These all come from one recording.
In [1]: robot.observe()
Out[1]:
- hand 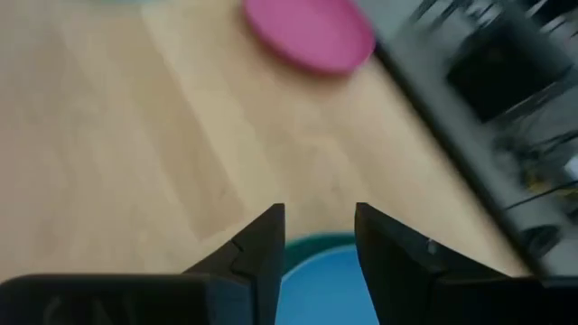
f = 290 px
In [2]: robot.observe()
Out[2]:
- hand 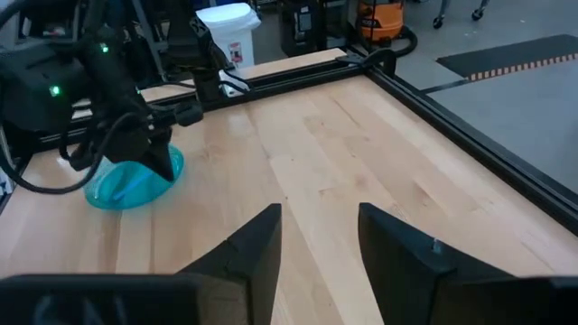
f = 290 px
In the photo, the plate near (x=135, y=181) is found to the left of the gripper.
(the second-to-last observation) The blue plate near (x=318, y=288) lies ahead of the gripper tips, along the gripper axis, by ten centimetres.
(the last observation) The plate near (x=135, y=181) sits forty-five centimetres from the camera.
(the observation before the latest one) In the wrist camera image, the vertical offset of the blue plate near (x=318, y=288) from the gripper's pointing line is thirteen centimetres down.
